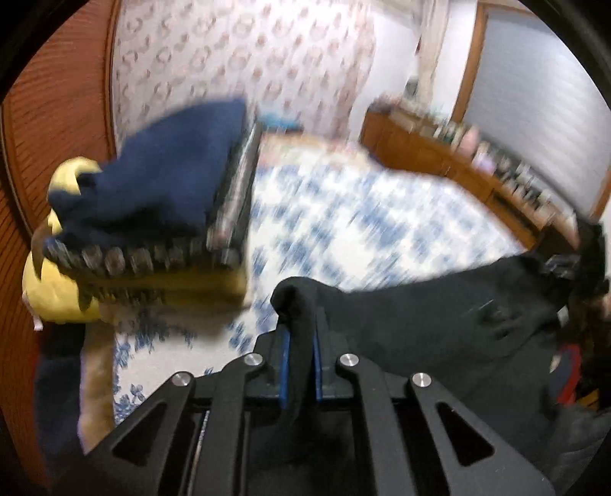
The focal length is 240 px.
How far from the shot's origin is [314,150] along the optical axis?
1270mm

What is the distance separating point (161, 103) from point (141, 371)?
2.073 meters

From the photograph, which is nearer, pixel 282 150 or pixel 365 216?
pixel 365 216

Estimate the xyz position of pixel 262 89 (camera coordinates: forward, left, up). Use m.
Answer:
(1.594, 0.338, 1.372)

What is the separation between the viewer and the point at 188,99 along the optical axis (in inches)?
56.27

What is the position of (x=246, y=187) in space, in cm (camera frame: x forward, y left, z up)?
(17.4, 4.4, 5.1)

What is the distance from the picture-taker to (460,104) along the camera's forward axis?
1361 millimetres

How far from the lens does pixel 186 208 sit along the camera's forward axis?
0.118 metres

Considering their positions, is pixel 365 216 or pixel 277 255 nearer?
pixel 277 255

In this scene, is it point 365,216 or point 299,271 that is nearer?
point 299,271

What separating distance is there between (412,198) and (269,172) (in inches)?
10.04

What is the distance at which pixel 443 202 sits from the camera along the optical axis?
16.31 inches

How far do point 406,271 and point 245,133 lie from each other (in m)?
0.242

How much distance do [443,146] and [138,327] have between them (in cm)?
186.3

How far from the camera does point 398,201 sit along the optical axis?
0.360m

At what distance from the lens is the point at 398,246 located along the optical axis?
0.267 m

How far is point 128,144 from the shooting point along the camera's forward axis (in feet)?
0.611

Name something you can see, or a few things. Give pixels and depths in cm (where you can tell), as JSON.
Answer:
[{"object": "blue-flowered quilt", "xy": [363, 225], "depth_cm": 28.4}, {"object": "wooden louvred wall", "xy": [50, 114]}, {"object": "black garment", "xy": [438, 316], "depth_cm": 15.6}]
